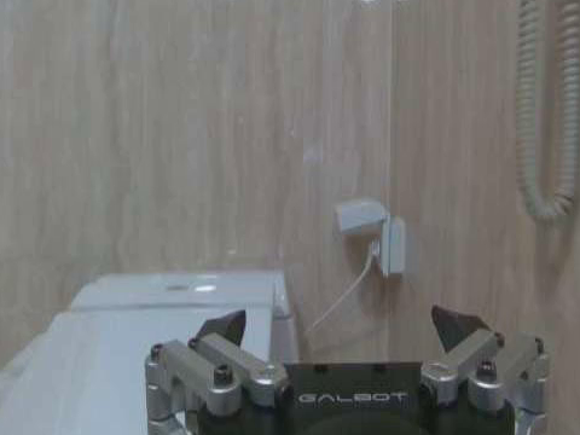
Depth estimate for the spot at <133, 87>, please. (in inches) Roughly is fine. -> 36 inches
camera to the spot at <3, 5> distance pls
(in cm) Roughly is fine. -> 90 centimeters
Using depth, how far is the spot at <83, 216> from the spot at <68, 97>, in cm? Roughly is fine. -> 20 centimeters
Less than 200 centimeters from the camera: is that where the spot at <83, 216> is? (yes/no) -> Yes
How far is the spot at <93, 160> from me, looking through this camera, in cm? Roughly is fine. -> 92 centimeters
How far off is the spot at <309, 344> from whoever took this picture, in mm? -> 957 millimeters
